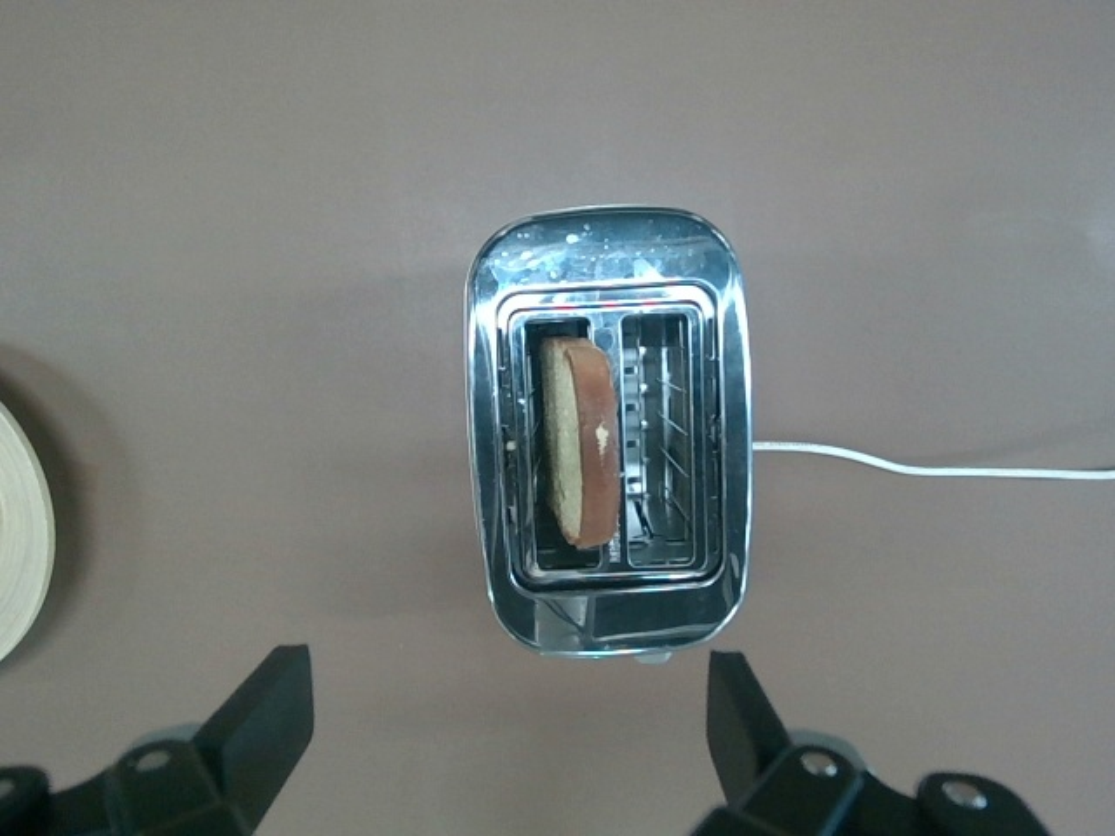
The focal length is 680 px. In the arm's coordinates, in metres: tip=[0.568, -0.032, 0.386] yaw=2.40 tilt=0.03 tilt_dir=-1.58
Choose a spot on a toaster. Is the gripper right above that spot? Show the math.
Toaster: pixel (610, 617)
Going straight down, the gripper lands at: (546, 489)
Error right in the picture ≈ 0.034 m
Error up in the picture ≈ -0.072 m
Picture right, in the arm's axes = (cos(yaw), sin(yaw)) = (cos(2.40), sin(2.40)) = (-0.737, 0.675)
Picture up, in the arm's axes = (-sin(yaw), cos(yaw)) = (-0.675, -0.737)
Move = error right × picture right + error up × picture up = 0.034 × (-0.737, 0.675) + (-0.072) × (-0.675, -0.737) = (0.024, 0.076) m
Target = tip + move = (0.568, -0.032) + (0.024, 0.076) = (0.592, 0.044) m
Length of the move = √(0.024² + 0.076²) = 0.080 m
Lined up (within 0.02 m)? 0.080 ≥ 0.02, so no
